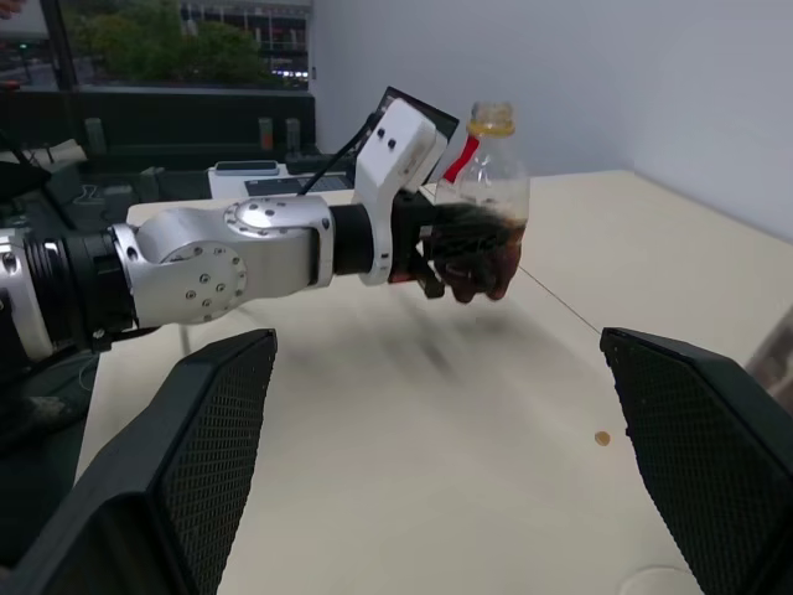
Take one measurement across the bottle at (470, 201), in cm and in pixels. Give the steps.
True span ~ 6.9 cm
Opposite edges: (436, 200), (528, 204)
Span in the image = sqrt((528 - 436)**2 + (204 - 200)**2) = 92 px
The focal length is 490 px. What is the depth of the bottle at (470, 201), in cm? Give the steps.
Distance from the camera = focal length * true span / span in the image = 490 * 6.9 / 92 = 36.8 cm
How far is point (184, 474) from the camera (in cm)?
6.2
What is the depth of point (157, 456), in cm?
5.9
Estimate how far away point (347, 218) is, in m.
0.320
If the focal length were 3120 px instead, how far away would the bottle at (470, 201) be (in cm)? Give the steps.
Distance from the camera = focal length * true span / span in the image = 3120 * 6.9 / 92 = 234.0 cm
